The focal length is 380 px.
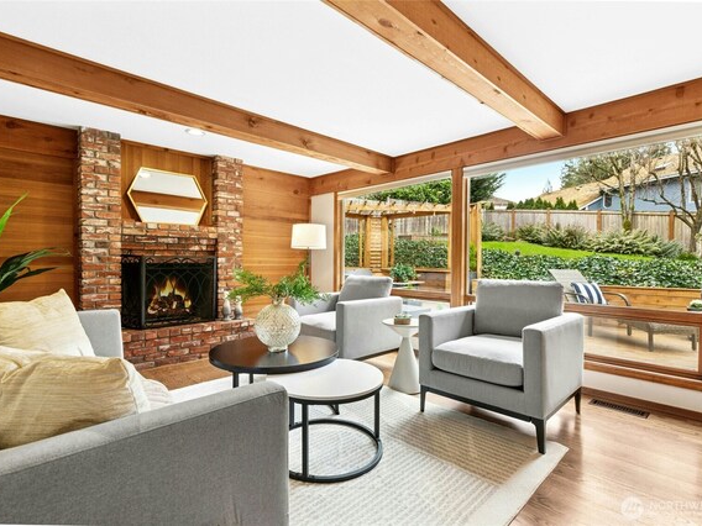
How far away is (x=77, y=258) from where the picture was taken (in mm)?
3529

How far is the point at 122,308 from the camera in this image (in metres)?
3.87

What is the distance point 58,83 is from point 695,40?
3661mm

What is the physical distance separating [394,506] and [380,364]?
7.09 ft

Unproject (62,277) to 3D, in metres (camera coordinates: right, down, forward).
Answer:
(-2.71, 0.13, 3.49)

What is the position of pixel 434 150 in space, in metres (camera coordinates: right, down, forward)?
(0.90, -1.22, 4.14)

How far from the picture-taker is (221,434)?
960 mm

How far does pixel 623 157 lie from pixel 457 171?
4.45ft

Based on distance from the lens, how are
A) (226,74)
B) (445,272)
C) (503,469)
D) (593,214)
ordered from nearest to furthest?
1. (503,469)
2. (226,74)
3. (593,214)
4. (445,272)

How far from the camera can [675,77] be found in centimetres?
260

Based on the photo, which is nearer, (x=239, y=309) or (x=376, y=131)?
(x=376, y=131)

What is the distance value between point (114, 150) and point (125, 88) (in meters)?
1.35

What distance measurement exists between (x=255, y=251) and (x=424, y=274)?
2.22 metres

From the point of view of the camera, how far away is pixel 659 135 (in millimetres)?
2809

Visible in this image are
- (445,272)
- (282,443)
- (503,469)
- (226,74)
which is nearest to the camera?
(282,443)

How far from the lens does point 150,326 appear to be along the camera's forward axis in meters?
3.81

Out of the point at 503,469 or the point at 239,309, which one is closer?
the point at 503,469

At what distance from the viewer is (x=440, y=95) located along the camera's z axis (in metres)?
2.84

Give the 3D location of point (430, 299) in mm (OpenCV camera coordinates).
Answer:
(898, 414, 4337)

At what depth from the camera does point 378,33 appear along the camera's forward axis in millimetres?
1780

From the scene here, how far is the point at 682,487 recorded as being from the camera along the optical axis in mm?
1838

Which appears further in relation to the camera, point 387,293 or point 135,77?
point 387,293

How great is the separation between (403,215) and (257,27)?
3198 mm
